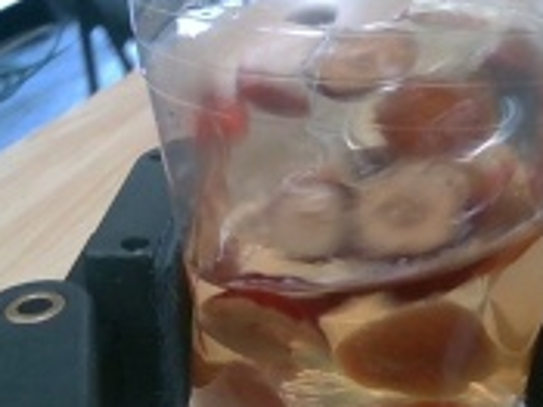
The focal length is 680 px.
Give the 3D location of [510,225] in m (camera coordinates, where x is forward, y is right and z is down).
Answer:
(0.074, 0.026, 0.002)

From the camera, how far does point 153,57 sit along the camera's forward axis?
7.4cm

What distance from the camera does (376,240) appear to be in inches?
2.92

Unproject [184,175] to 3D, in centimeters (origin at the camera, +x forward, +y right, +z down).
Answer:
(7.9, -1.0, -0.3)

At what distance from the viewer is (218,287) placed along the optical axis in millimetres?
82

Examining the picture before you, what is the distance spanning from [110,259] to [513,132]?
0.152 ft

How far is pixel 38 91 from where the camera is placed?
1.929 meters

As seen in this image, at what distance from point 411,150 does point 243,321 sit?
0.098 ft

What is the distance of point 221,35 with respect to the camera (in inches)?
2.70

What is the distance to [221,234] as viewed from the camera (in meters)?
0.079

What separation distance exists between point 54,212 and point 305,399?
38.5cm

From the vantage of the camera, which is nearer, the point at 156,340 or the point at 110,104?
the point at 156,340

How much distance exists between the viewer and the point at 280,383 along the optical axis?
8.6 centimetres

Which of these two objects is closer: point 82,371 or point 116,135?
point 82,371

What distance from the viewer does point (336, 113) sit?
6.9cm
